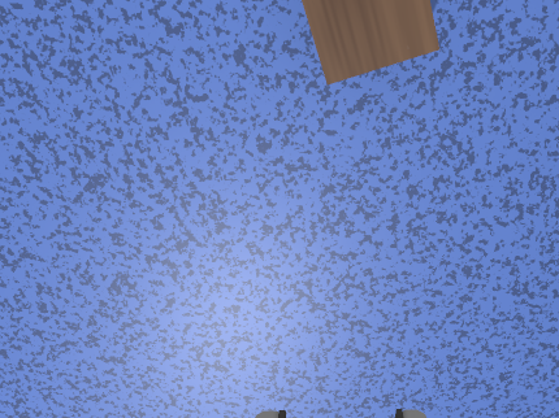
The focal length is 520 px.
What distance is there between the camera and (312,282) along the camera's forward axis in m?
0.30

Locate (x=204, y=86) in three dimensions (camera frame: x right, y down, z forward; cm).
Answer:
(-3.4, -5.7, 26.2)

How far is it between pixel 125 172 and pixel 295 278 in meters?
0.11

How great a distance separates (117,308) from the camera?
1.039 ft

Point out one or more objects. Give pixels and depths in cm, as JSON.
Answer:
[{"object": "cube", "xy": [367, 0], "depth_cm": 19.8}]

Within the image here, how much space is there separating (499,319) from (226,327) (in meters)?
0.17

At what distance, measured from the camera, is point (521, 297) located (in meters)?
0.29

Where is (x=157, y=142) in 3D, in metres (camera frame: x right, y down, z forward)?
(-0.059, -0.032, 0.275)

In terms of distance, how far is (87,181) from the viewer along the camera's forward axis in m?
0.29

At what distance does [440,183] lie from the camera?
26.8cm

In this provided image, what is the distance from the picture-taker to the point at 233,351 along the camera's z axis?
0.32 m

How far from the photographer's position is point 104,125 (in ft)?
0.90

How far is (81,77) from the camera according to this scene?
0.875 ft
